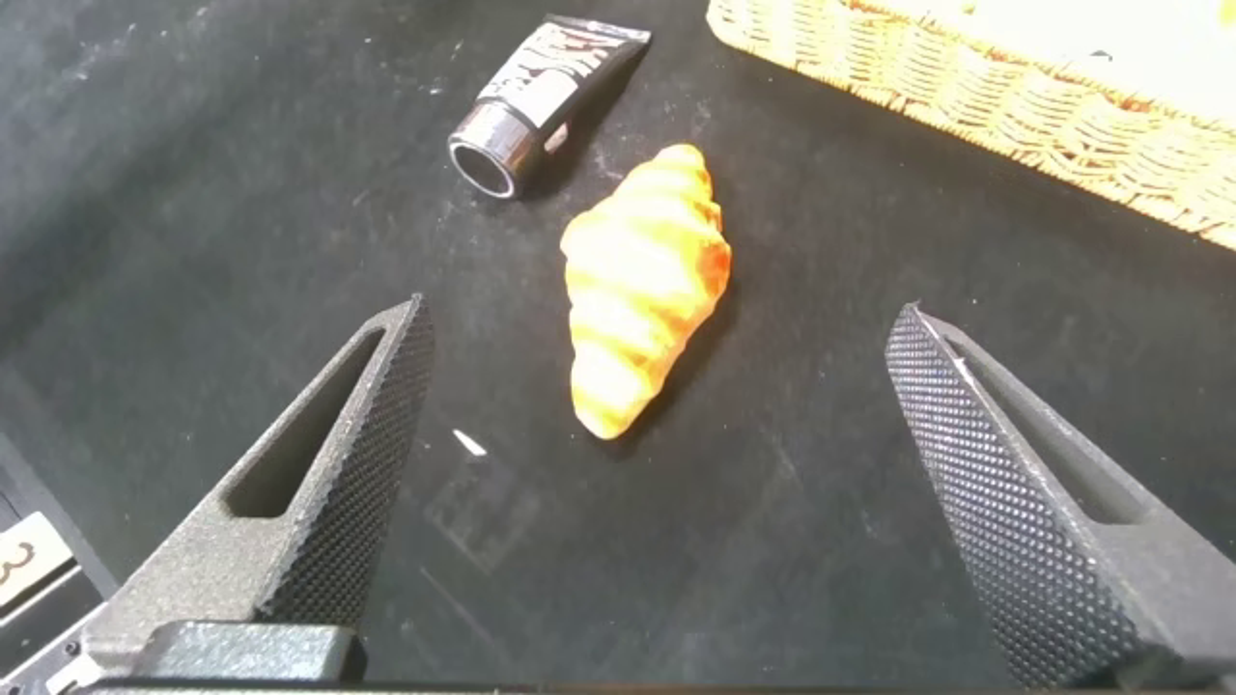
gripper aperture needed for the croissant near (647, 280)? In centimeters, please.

I'd say 7.8 centimeters.

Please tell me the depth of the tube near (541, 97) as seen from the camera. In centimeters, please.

Somewhere near 34.3 centimeters.

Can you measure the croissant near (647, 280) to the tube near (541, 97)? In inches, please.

approx 5.2 inches

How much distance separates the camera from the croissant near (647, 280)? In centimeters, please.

It's 28.7 centimeters away.

